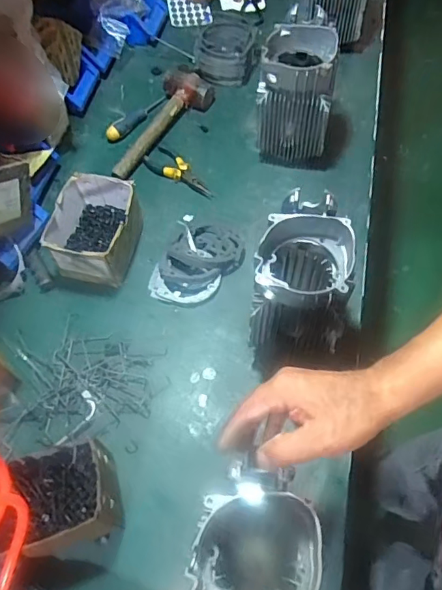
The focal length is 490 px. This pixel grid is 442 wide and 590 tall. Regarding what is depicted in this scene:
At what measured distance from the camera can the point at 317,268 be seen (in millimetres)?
652

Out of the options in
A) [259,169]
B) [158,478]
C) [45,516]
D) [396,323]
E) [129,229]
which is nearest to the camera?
[45,516]

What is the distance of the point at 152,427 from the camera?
2.266 ft

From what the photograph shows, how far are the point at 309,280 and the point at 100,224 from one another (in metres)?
0.380

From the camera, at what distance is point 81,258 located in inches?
28.71

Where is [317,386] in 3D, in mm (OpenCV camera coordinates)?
(81, 76, 409)

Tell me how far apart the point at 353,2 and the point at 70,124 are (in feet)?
2.024

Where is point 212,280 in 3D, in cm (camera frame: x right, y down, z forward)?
(-1.3, -2.4, 78.9)

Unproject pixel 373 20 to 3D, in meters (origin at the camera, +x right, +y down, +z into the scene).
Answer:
(0.364, -0.654, 1.141)

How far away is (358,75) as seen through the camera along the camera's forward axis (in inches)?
39.28

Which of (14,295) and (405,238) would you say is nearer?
(14,295)

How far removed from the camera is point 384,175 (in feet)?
6.028

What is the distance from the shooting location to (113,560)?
2.021 ft

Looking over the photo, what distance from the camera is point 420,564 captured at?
91.8 centimetres

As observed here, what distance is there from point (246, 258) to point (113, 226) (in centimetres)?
23.1

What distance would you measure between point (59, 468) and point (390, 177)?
1622 mm

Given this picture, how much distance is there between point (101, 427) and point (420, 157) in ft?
5.588

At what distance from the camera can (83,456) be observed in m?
0.588

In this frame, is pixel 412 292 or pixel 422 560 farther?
pixel 412 292

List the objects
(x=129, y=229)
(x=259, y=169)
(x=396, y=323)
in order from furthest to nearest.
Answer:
1. (x=396, y=323)
2. (x=259, y=169)
3. (x=129, y=229)

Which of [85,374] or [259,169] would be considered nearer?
[85,374]

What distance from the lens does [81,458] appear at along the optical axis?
58.7 centimetres

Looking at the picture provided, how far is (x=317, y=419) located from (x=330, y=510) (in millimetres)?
306
